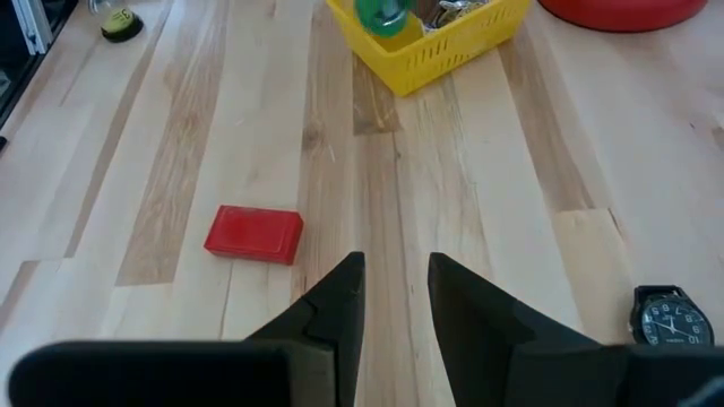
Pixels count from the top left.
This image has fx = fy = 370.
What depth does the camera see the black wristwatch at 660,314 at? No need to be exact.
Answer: approximately 8 inches
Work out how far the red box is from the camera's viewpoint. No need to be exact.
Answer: approximately 10 inches
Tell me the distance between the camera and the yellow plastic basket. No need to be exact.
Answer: approximately 11 inches
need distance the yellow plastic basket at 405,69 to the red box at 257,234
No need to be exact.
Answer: approximately 6 inches
